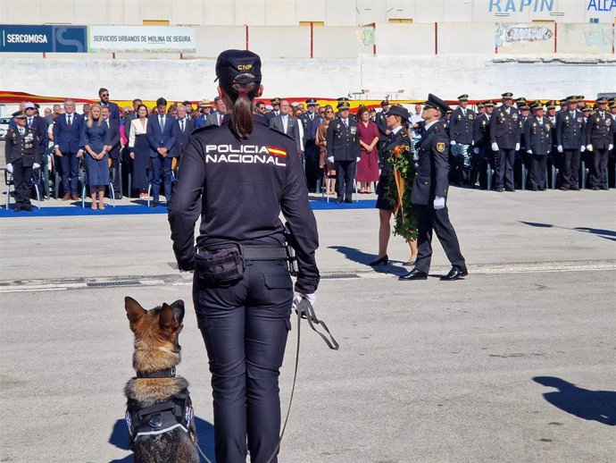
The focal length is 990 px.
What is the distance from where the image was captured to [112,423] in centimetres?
621

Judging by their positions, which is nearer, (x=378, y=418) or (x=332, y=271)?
(x=378, y=418)

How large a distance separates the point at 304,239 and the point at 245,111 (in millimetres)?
659

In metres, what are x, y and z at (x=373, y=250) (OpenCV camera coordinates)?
(0.91, 0.27, 13.73)

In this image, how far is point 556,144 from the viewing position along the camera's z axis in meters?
23.7

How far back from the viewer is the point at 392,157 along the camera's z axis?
12172 millimetres

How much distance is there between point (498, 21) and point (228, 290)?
62.8 metres

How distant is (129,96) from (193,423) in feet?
148

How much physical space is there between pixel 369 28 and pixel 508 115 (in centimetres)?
3027

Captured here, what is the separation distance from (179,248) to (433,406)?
263cm

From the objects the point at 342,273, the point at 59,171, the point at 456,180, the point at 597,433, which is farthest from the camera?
the point at 456,180

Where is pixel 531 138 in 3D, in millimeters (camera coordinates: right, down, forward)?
(5218, -2156, 23188)

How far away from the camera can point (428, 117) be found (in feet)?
36.3

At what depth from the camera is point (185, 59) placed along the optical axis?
4944 cm

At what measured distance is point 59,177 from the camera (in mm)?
21297

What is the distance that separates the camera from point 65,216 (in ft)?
58.8

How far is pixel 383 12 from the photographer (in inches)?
2490

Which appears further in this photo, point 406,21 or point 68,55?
point 406,21

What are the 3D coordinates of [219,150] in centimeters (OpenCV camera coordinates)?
(-40, -37, 450)

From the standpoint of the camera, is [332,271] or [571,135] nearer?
[332,271]

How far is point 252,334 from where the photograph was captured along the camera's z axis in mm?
4578

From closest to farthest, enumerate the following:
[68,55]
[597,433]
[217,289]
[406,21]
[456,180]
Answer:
[217,289] → [597,433] → [456,180] → [68,55] → [406,21]

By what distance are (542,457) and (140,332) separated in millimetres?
2452
